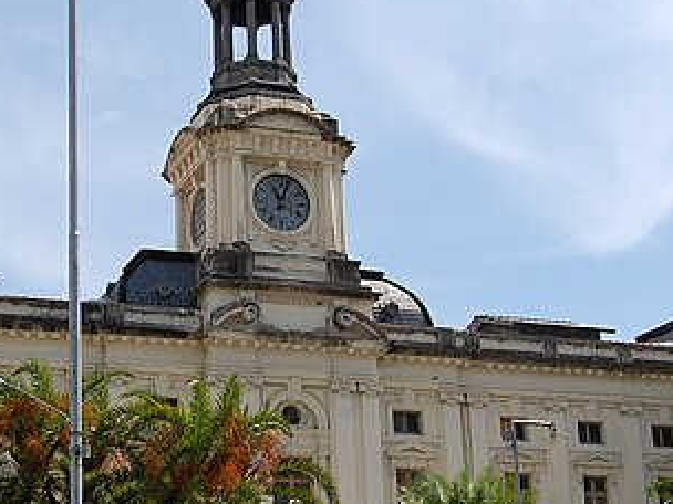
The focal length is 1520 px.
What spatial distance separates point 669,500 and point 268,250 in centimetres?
1509

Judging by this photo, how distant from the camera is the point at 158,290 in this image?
51.8 m

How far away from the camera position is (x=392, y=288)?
56.8 metres

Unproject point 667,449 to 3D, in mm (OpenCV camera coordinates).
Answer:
(12055, 7285, 56420)

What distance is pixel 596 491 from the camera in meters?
55.0

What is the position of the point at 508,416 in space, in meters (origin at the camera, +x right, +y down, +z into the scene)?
(5.99, 5.81, 53.70)

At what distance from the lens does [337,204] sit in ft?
172

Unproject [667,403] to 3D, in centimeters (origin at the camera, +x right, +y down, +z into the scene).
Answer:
(1212, 562, 5684)

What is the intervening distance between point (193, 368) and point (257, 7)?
14.4 m

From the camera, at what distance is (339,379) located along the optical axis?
50145mm

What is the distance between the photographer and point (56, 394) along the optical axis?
27.1 meters

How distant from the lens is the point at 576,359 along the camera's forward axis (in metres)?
55.3

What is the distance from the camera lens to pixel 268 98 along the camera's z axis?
5309 cm

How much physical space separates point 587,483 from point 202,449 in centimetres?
3125

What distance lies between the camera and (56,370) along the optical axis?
47.7m
